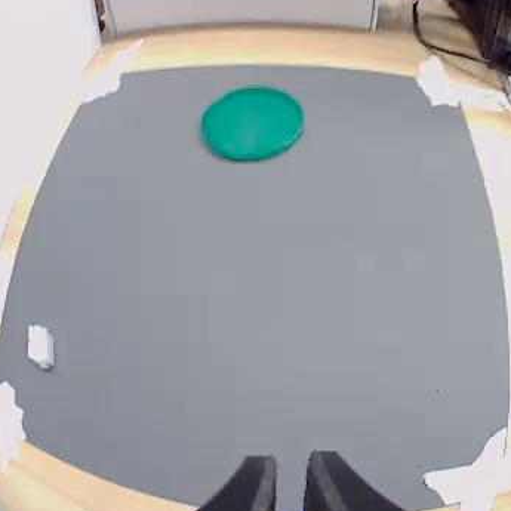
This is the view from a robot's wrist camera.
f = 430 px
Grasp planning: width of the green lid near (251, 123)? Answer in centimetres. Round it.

roughly 9 centimetres

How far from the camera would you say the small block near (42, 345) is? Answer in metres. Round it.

roughly 0.23 metres

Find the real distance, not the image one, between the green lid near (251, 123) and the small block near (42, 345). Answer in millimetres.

roughly 247 millimetres

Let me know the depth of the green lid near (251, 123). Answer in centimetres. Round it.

roughly 34 centimetres

